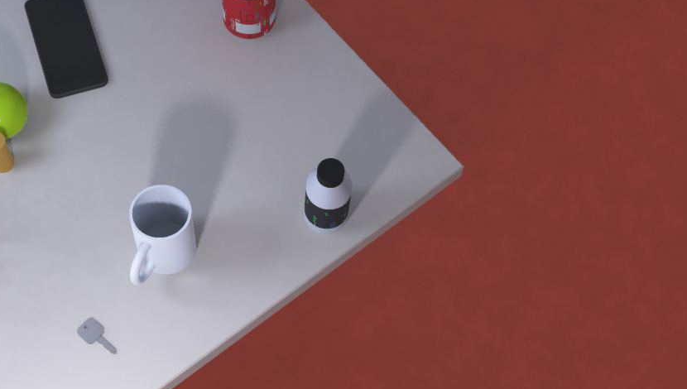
depth from camera for the key near <94, 334>
1.24 meters
Estimate depth: the surface at <319, 5>.
2.43 meters
Farther one, the bottle near <328, 197> or the surface at <127, 14>?
the surface at <127, 14>
Work out how far the surface at <142, 215> is from the camera's viewpoint.
1.25 meters
From the camera, how far is the mug near <161, 221>?
1.30 meters
Give the depth of the phone near <65, 45> relative to the camera.
1.39 meters
